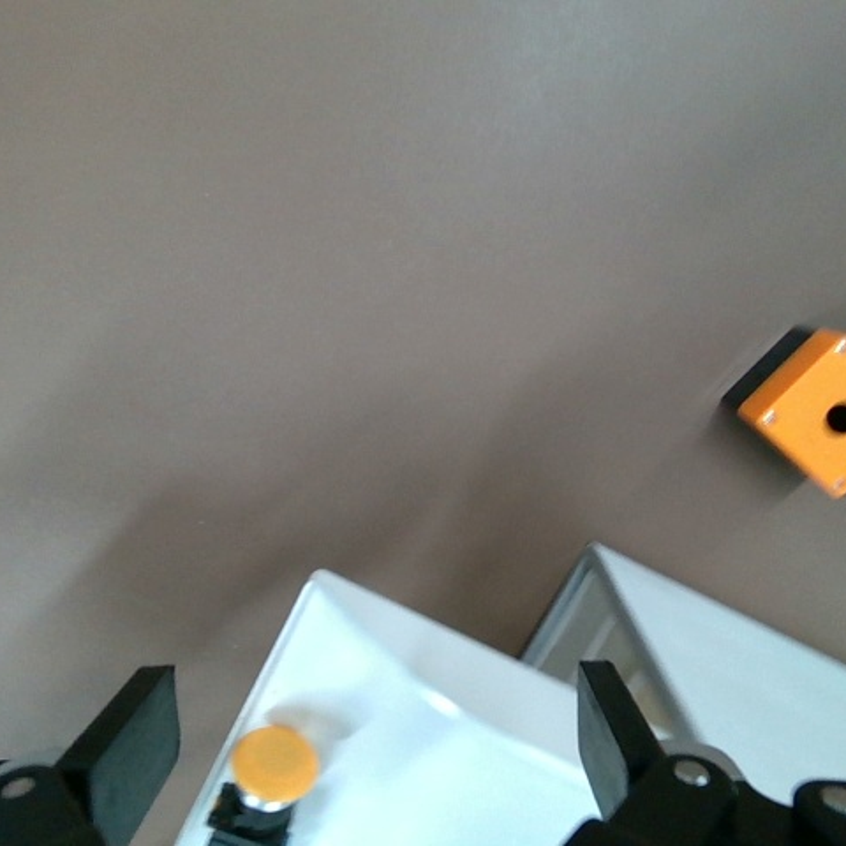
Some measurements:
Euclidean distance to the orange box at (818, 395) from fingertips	15 inches
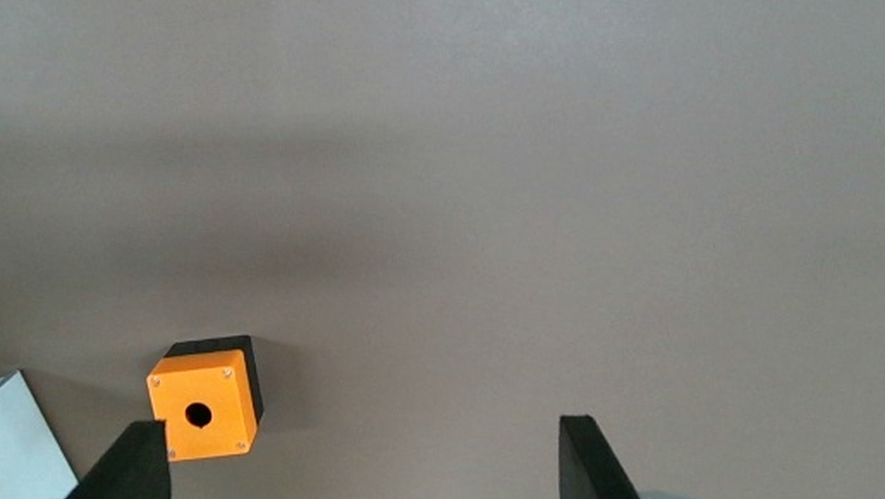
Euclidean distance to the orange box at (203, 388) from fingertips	16 inches
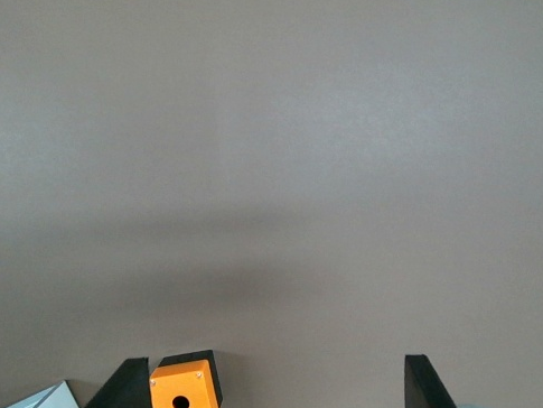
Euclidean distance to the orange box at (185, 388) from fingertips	17 inches
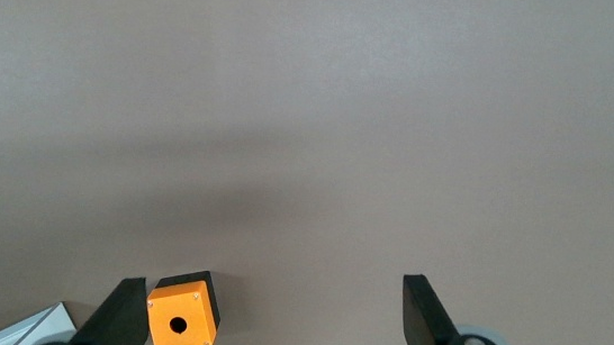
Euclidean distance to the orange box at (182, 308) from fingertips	17 inches
